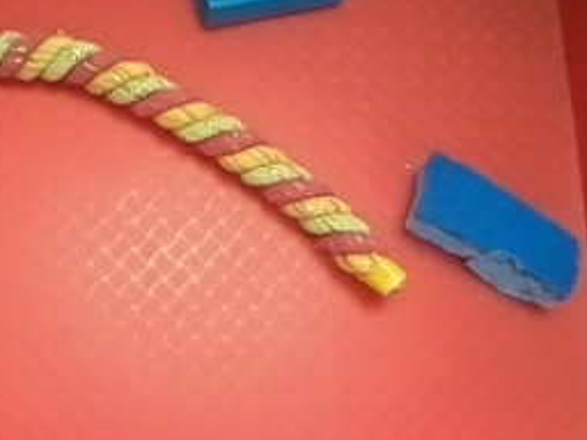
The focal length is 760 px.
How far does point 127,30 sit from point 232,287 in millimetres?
117

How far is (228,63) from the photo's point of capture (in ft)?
1.073

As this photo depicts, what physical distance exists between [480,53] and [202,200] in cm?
13.4

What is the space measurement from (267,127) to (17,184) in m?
0.104

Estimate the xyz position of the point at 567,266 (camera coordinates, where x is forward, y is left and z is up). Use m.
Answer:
(0.310, -0.104, -0.018)

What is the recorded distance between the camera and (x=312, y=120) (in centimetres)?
32.6

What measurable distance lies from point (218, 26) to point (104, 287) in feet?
0.397

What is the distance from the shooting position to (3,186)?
29.2 centimetres

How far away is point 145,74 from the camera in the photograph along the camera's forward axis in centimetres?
30.0

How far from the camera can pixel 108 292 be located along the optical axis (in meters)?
0.289

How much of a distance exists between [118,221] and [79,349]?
0.175ft

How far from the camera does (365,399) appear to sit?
0.297m

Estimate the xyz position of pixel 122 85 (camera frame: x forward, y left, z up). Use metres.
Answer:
(0.298, 0.065, 0.053)

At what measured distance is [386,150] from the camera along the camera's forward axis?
12.92 inches

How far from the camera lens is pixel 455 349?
30.9cm

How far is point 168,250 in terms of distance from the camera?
298 millimetres

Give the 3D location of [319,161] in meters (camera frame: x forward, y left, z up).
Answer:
(0.321, -0.011, 0.024)
